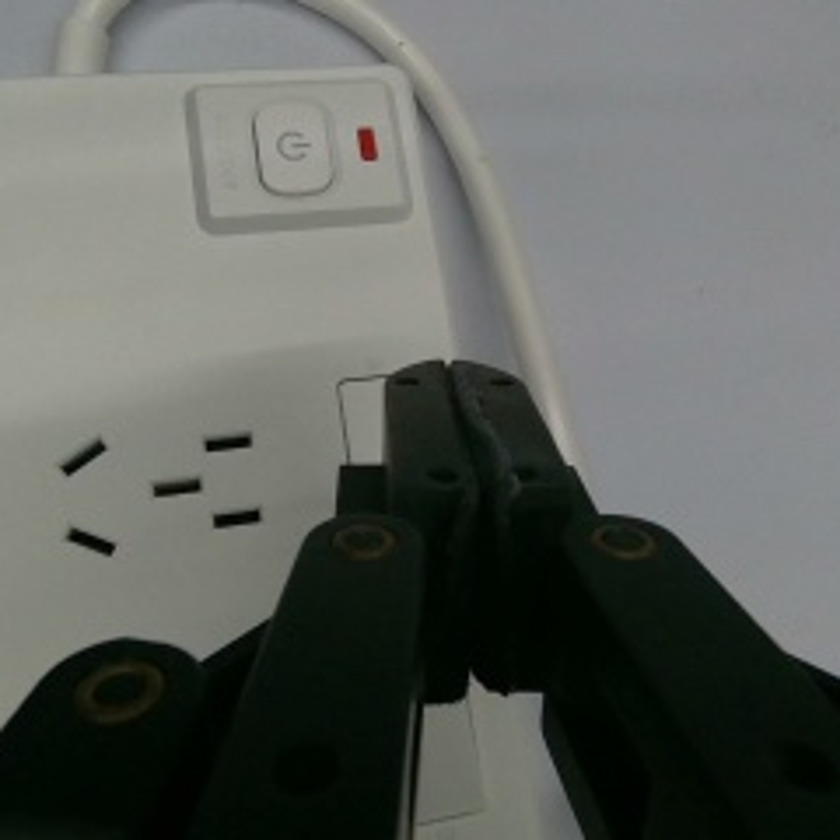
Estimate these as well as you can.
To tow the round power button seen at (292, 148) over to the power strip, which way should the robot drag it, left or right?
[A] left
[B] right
[A]

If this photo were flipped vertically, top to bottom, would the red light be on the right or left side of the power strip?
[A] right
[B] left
[A]

